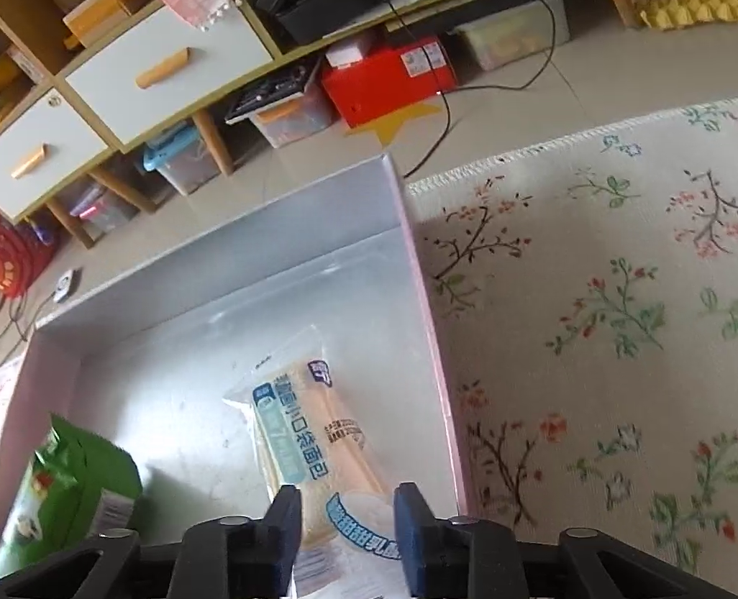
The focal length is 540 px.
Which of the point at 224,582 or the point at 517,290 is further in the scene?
the point at 517,290

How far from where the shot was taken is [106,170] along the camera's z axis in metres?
1.052

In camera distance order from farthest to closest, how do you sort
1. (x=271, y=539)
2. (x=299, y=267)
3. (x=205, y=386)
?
(x=299, y=267) → (x=205, y=386) → (x=271, y=539)

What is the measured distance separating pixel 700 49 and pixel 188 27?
88.5 cm

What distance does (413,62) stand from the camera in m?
0.887

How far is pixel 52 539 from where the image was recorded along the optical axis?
17.9cm

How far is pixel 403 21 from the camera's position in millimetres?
827

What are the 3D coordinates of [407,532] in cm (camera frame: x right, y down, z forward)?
(0.8, 4.5, 9.7)

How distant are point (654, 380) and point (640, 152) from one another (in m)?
0.129

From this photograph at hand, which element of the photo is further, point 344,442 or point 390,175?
point 390,175

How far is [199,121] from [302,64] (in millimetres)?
231

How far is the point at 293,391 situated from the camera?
0.213 m

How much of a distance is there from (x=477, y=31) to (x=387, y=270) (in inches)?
30.57

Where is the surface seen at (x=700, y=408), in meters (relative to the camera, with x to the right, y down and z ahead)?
(0.117, 0.035, 0.160)

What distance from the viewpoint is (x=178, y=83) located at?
0.888 meters

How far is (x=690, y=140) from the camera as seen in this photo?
0.233 metres

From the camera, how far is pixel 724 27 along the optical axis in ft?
2.492

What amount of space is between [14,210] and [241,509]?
3.893 ft

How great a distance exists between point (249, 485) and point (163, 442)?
6.5 centimetres

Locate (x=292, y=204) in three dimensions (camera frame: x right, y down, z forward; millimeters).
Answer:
(-36, -46, 254)

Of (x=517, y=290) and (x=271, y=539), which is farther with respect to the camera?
(x=517, y=290)

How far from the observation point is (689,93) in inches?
27.42

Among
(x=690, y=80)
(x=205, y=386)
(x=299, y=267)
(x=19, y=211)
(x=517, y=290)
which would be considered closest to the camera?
(x=517, y=290)
